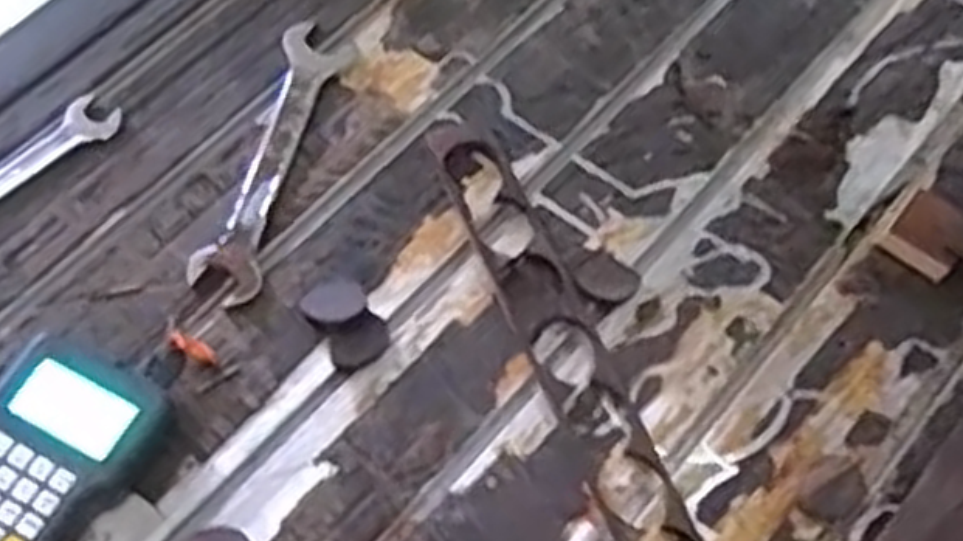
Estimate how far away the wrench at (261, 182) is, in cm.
87.1
